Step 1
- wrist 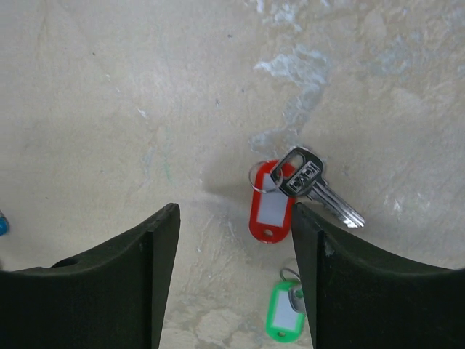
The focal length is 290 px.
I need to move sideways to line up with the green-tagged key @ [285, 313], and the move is 3 cm right.
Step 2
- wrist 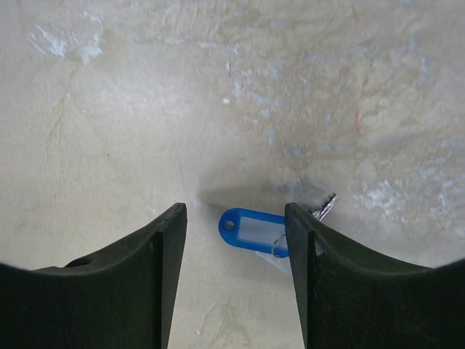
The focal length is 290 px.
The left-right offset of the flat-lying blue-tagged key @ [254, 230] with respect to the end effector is 1 cm right.
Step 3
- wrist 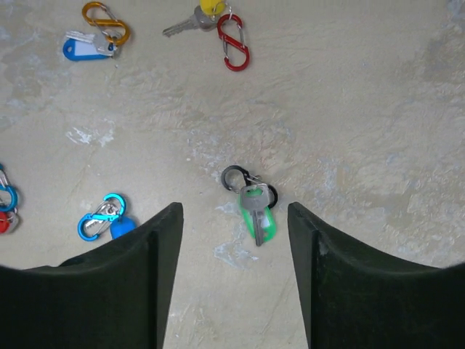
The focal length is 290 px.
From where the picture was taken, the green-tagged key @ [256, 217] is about 24 cm away.
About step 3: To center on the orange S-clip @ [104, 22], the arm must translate left.
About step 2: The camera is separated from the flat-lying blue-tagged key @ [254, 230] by 16 cm.
